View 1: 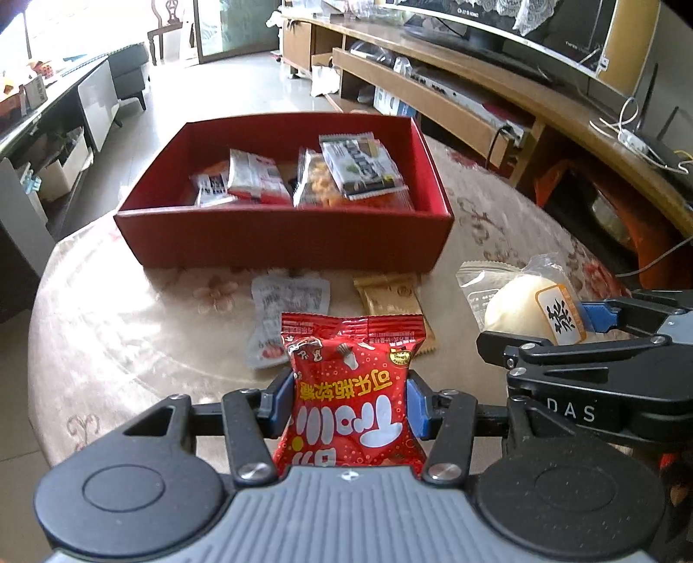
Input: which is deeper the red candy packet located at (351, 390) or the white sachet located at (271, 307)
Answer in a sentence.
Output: I think the white sachet.
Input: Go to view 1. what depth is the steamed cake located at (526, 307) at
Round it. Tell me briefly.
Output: Approximately 16 cm.
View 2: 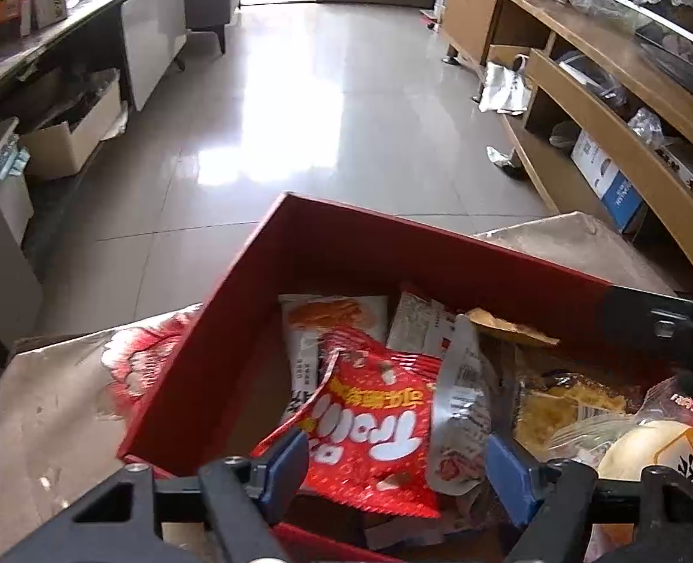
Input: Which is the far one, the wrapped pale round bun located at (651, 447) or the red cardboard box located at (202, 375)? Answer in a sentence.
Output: The red cardboard box lies farther out.
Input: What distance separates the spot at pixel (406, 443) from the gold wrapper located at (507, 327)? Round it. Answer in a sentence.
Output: It comes to 9 cm.
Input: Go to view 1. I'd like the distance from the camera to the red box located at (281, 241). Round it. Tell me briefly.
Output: Somewhere near 25 cm.
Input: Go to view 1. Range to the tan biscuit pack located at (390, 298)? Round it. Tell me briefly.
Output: 26 cm or so.
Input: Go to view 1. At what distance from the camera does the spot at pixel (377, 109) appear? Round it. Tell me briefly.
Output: About 85 cm.
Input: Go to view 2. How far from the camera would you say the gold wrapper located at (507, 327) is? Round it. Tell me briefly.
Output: Depth: 22 cm.
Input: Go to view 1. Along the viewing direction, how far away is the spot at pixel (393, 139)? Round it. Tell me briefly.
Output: Maybe 35 cm.
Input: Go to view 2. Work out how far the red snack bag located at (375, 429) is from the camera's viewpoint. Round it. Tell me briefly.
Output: 19 cm, roughly.
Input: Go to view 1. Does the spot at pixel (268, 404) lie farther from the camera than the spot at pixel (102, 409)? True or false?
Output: false
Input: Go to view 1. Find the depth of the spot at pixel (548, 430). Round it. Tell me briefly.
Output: Approximately 8 cm.
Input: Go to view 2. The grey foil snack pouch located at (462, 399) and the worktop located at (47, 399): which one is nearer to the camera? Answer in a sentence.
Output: That's the grey foil snack pouch.
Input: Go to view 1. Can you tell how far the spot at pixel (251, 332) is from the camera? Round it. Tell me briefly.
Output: Close to 24 cm.
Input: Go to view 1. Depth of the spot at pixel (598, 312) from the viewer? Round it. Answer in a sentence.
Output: The camera is 15 cm from the spot at pixel (598, 312).
